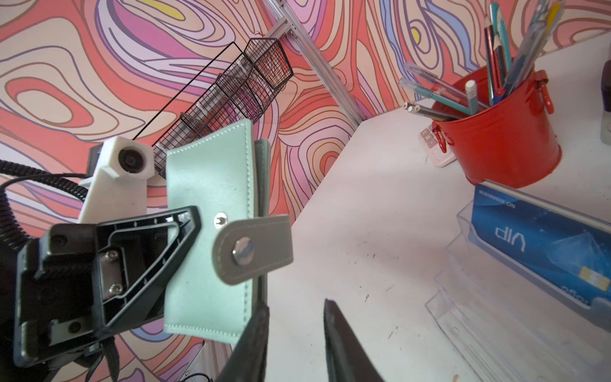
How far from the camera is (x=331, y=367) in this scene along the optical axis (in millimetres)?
77

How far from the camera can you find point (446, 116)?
24.2cm

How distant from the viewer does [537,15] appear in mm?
175

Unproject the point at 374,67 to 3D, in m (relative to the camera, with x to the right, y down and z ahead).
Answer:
(0.231, -0.329, 0.606)

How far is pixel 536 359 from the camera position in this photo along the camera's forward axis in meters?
0.17

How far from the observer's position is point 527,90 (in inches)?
8.21

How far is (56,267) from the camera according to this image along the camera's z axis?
12.8 cm

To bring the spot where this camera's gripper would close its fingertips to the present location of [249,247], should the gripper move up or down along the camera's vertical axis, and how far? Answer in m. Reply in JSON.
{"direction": "up", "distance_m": 0.029}

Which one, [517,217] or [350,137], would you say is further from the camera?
[350,137]

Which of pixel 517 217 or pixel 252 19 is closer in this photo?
pixel 517 217

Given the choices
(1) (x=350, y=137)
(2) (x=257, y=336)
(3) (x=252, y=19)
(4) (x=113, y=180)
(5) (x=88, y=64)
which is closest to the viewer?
(2) (x=257, y=336)

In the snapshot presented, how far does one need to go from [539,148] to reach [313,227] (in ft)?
1.29

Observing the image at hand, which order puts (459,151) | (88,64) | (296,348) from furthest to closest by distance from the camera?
(88,64) > (296,348) > (459,151)

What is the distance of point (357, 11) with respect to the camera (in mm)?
532

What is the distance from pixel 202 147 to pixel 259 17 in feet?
2.18

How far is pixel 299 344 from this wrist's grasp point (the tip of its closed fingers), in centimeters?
30.7

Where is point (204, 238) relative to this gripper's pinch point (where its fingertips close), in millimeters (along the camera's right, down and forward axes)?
(-50, -25, 29)

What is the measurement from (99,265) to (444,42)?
25.92 inches

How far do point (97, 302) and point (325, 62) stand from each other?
754 millimetres

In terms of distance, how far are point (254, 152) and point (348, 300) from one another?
298 millimetres

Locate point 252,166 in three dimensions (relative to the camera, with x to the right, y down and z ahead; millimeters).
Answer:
(-21, -12, 112)

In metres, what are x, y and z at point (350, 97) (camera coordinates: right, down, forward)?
(0.197, -0.299, 0.732)

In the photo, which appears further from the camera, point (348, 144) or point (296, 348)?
point (348, 144)

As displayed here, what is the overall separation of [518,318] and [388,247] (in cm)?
15.7

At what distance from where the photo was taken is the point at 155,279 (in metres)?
0.13

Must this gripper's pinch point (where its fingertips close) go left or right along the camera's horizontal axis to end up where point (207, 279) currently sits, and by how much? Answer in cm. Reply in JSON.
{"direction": "left", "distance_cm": 4.5}

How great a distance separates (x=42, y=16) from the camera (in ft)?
1.40
